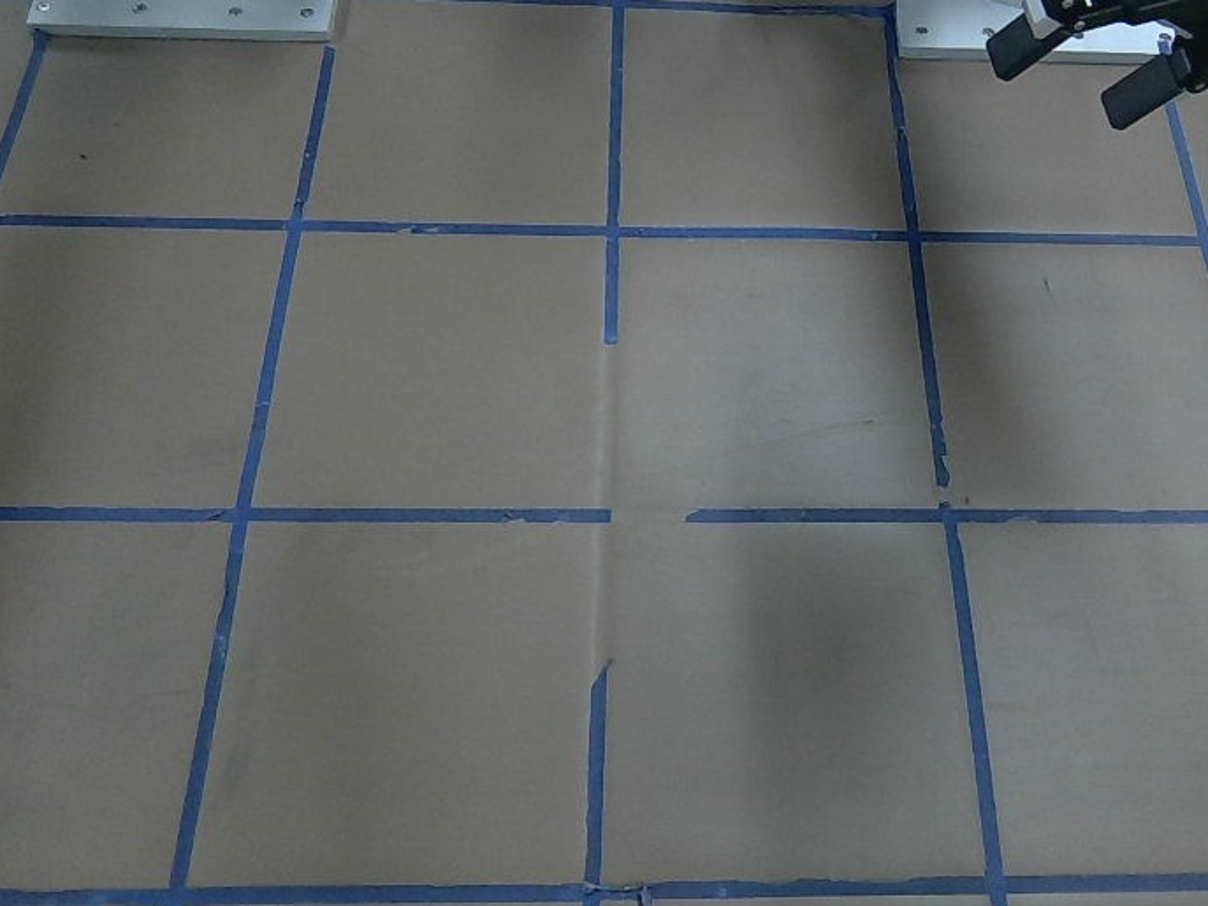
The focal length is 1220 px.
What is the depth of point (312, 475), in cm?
86.0
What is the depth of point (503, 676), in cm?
79.6
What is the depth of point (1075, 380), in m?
0.92
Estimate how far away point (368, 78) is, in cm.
103.4
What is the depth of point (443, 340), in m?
0.91
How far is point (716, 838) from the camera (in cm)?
74.9
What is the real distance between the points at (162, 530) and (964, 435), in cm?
56.5
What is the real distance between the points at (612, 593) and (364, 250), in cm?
33.5
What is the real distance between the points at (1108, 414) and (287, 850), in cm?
62.9
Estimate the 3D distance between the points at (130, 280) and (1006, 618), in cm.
69.0
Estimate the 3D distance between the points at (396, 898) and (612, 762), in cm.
14.7
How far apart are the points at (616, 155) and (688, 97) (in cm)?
8.9
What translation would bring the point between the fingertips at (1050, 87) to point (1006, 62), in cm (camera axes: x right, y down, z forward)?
-3.1, -0.3, -4.0
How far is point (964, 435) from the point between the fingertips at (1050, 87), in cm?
36.8
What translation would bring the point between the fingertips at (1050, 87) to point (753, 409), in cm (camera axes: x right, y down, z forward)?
-13.0, 17.3, 31.5
